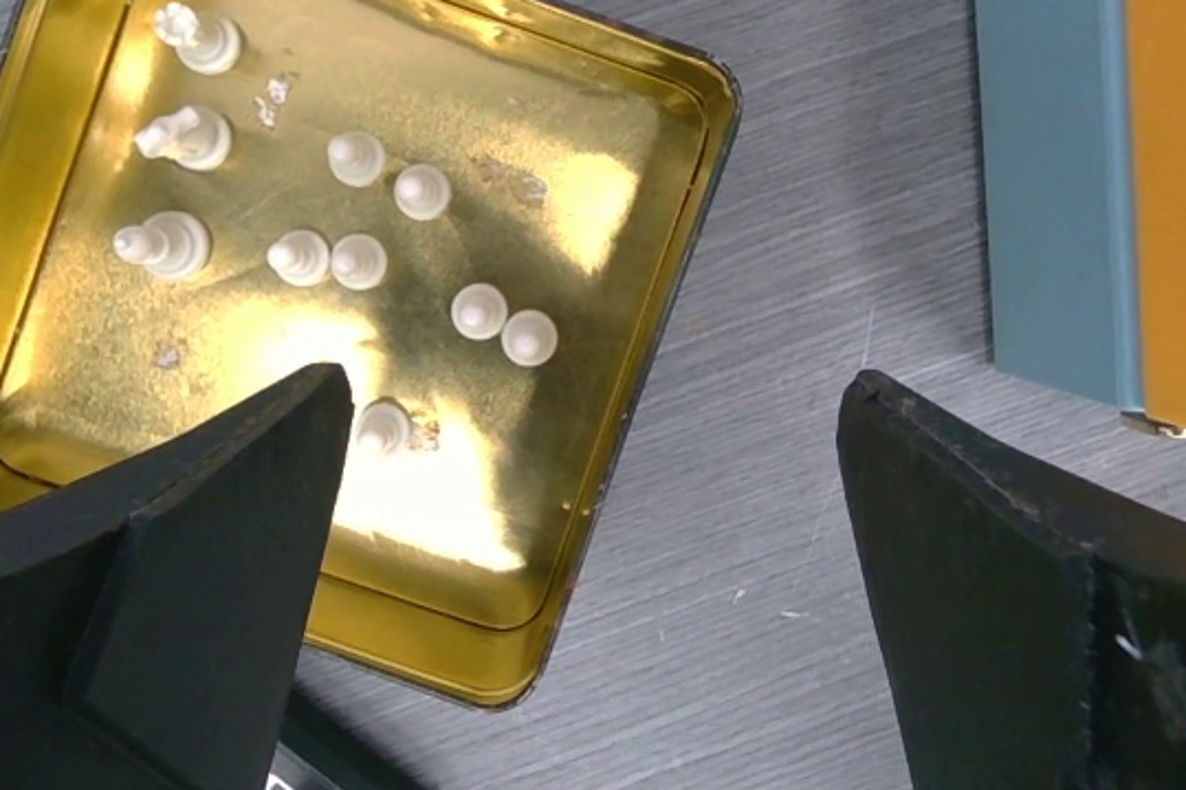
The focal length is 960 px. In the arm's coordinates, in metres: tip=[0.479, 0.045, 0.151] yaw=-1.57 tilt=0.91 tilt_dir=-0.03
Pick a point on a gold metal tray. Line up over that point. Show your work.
Gold metal tray: pixel (75, 359)
Spot straight below the gripper: (576, 350)
Offset right in the picture ≈ -0.144 m
Offset up in the picture ≈ -0.003 m
Picture right, in the arm's axes = (cos(yaw), sin(yaw)) = (cos(-1.57), sin(-1.57)) = (0.001, -1.000)
Picture up, in the arm's axes = (-sin(yaw), cos(yaw)) = (1.000, 0.001)
Move = offset right × picture right + offset up × picture up = -0.144 × (0.001, -1.000) + (-0.003) × (1.000, 0.001) = (-0.003, 0.144) m
Target = tip + move = (0.479, 0.045) + (-0.003, 0.144) = (0.476, 0.189) m
Length of the move = √((-0.003)² + 0.144²) = 0.144 m
Lined up before the move (within 0.02 m)? 0.144 ≥ 0.02, so no
